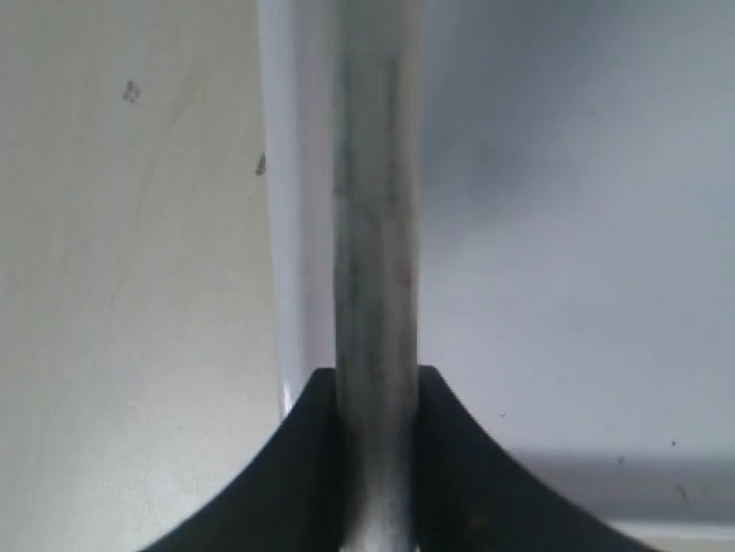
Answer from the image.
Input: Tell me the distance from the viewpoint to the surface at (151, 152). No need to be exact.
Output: 131 millimeters, roughly.
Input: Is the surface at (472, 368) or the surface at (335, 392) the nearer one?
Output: That would be the surface at (335, 392).
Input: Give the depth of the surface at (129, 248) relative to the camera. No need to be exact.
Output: Close to 141 millimeters.
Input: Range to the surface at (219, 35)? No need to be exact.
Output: Close to 120 millimeters.
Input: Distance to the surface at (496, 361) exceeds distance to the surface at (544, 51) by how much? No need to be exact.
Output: The surface at (496, 361) sits 32 millimeters further back.
